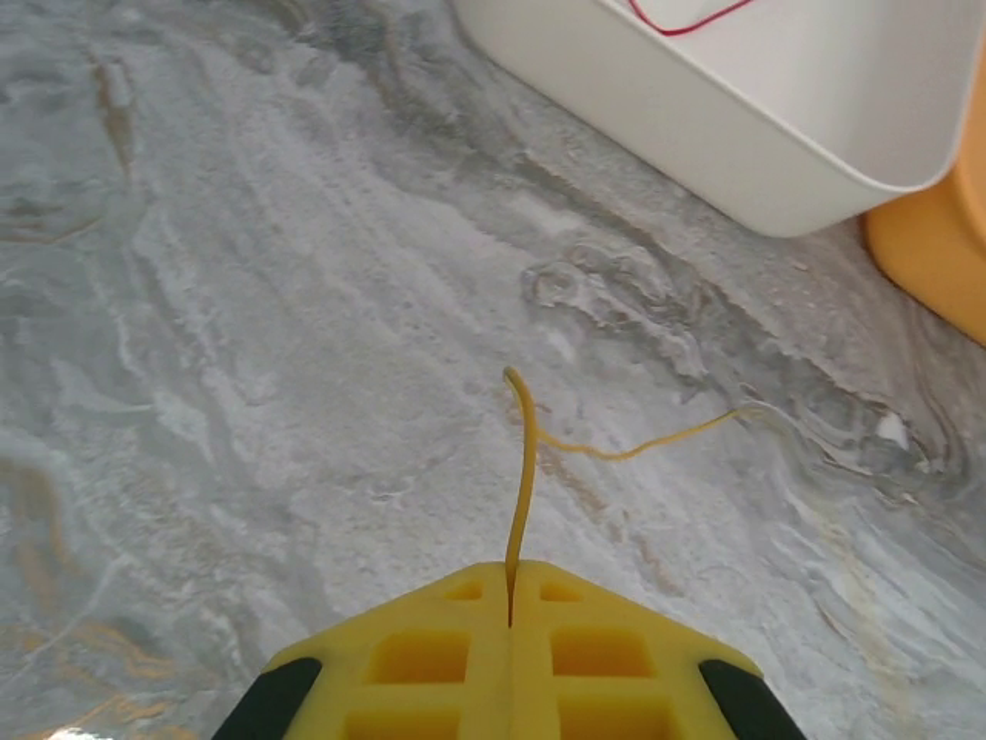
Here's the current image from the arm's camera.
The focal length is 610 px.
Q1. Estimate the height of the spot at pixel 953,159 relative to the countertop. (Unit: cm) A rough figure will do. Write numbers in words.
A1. Eight centimetres

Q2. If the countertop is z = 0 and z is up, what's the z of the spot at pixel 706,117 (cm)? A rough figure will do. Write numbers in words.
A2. Six centimetres

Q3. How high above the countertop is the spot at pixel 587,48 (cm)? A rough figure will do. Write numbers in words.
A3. Five centimetres

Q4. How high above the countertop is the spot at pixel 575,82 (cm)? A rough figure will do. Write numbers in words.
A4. Three centimetres

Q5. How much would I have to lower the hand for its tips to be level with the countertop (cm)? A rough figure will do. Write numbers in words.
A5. Sixteen centimetres

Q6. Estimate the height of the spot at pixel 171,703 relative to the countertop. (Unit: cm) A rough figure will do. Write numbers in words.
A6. Zero centimetres

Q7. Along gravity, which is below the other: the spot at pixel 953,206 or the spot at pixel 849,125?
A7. The spot at pixel 849,125

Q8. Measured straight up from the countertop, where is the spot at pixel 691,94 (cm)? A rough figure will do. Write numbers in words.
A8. Six centimetres

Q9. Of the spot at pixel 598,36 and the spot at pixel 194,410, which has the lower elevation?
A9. The spot at pixel 194,410

